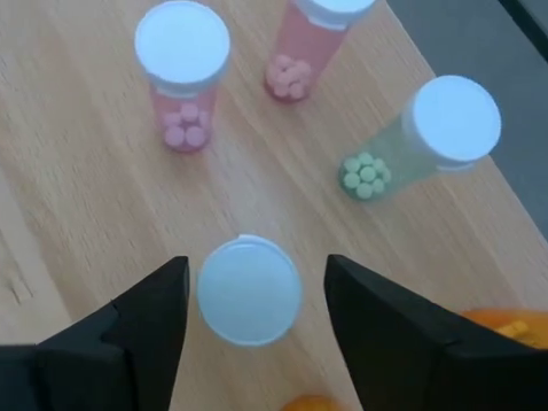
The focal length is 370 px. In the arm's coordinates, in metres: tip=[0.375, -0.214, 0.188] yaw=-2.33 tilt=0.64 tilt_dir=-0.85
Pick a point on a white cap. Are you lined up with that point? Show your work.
White cap: at (250, 274)
Spot straight below the gripper: (260, 271)
Gap right in the picture ≈ -0.005 m
Gap up in the picture ≈ -0.002 m
Picture right, in the arm's axes = (cos(yaw), sin(yaw)) = (cos(-2.33), sin(-2.33)) = (-0.688, -0.725)
Picture up, in the arm's axes = (-sin(yaw), cos(yaw)) = (0.725, -0.688)
Move = gap right × picture right + gap up × picture up = -0.005 × (-0.688, -0.725) + (-0.002) × (0.725, -0.688) = (0.002, 0.005) m
Target = tip + move = (0.375, -0.214) + (0.002, 0.005) = (0.377, -0.209) m
Distance to move = √(0.002² + 0.005²) = 0.005 m
Lined up (within 0.02 m)? 0.005 < 0.02, so yes
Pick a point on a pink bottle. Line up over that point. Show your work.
Pink bottle: at (319, 21)
Spot straight below the gripper: (260, 271)
Gap right in the picture ≈ 0.018 m
Gap up in the picture ≈ 0.075 m
Picture right, in the arm's axes = (cos(yaw), sin(yaw)) = (cos(-2.33), sin(-2.33)) = (-0.688, -0.725)
Picture up, in the arm's axes = (-sin(yaw), cos(yaw)) = (0.725, -0.688)
Move = gap right × picture right + gap up × picture up = 0.018 × (-0.688, -0.725) + 0.075 × (0.725, -0.688) = (0.042, -0.065) m
Target = tip + move = (0.375, -0.214) + (0.042, -0.065) = (0.417, -0.279) m
Distance to move = √(0.042² + (-0.065)²) = 0.077 m
Lined up before the move (within 0.02 m)? 0.077 ≥ 0.02, so no
